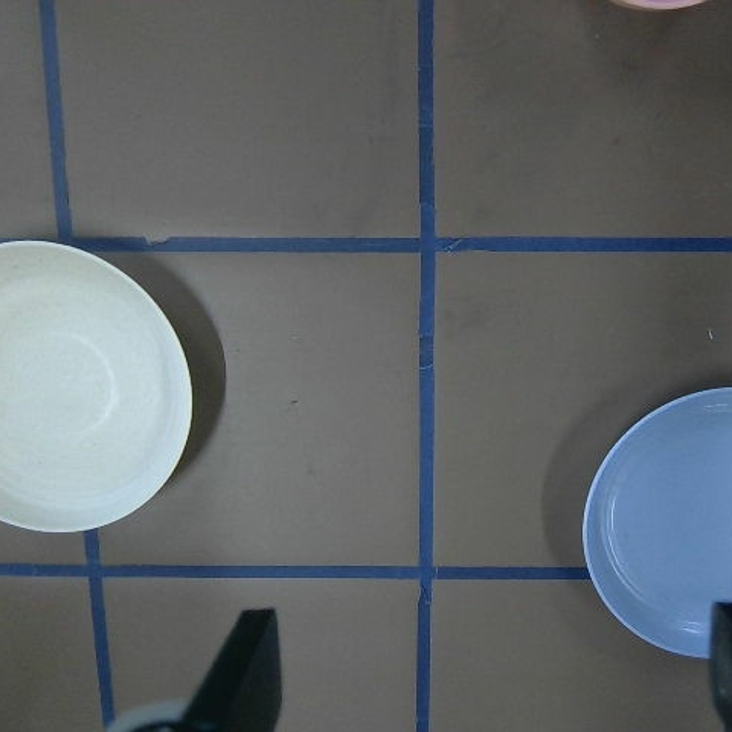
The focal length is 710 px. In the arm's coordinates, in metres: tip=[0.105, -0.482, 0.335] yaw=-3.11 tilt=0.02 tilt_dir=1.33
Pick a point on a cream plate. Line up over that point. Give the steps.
Cream plate: pixel (61, 386)
Spot straight below the gripper: (458, 387)
Gap right in the picture ≈ -0.278 m
Gap up in the picture ≈ 0.009 m
Picture right, in the arm's axes = (cos(yaw), sin(yaw)) = (cos(-3.11), sin(-3.11)) = (-1.000, -0.032)
Picture up, in the arm's axes = (-sin(yaw), cos(yaw)) = (0.032, -1.000)
Move = gap right × picture right + gap up × picture up = -0.278 × (-1.000, -0.032) + 0.009 × (0.032, -1.000) = (0.278, 0.000) m
Goal = tip + move = (0.105, -0.482) + (0.278, 0.000) = (0.383, -0.482) m
Distance to move = √(0.278² + 0.000²) = 0.278 m
Lined up before moving (within 0.02 m)? 0.278 ≥ 0.02, so no
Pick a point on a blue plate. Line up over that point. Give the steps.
Blue plate: pixel (725, 520)
Spot straight below the gripper: (458, 387)
Gap right in the picture ≈ 0.190 m
Gap up in the picture ≈ -0.103 m
Picture right, in the arm's axes = (cos(yaw), sin(yaw)) = (cos(-3.11), sin(-3.11)) = (-1.000, -0.032)
Picture up, in the arm's axes = (-sin(yaw), cos(yaw)) = (0.032, -1.000)
Move = gap right × picture right + gap up × picture up = 0.190 × (-1.000, -0.032) + (-0.103) × (0.032, -1.000) = (-0.193, 0.097) m
Goal = tip + move = (0.105, -0.482) + (-0.193, 0.097) = (-0.088, -0.385) m
Distance to move = √((-0.193)² + 0.097²) = 0.216 m
Lined up before moving (within 0.02 m)? 0.216 ≥ 0.02, so no
